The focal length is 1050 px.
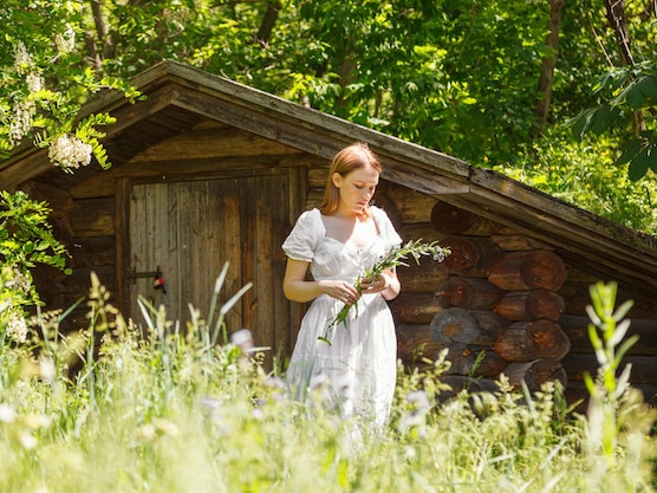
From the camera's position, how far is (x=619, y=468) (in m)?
3.19

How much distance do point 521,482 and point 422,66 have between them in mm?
9961

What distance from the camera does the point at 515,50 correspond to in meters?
12.9

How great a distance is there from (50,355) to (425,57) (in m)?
10.2

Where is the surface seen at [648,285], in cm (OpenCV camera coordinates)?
(246, 30, 809)

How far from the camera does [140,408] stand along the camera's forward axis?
3.38m

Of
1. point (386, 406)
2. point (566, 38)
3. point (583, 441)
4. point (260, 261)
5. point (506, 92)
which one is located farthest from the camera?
point (566, 38)

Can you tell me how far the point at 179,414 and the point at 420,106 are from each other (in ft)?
34.1

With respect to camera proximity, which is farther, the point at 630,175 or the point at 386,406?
the point at 630,175

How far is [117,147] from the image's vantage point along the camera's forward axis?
28.8 feet

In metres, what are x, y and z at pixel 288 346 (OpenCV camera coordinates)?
(-0.32, 0.81, 8.51)

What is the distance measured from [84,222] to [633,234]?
476cm

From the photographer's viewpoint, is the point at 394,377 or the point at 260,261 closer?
the point at 394,377

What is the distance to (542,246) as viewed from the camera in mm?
7624

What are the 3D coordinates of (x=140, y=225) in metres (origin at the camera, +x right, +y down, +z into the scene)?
(-1.63, -0.18, 9.06)

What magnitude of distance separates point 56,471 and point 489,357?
5.00 meters

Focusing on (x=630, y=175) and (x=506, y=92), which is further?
(x=506, y=92)

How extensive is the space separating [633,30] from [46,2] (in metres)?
9.97

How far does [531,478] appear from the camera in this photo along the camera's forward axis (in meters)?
3.62

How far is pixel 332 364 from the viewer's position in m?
5.42

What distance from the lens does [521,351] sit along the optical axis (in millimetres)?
7538

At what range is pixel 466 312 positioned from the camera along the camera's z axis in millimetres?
7676

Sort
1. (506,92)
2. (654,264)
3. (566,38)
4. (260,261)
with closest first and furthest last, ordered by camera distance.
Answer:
(654,264)
(260,261)
(506,92)
(566,38)
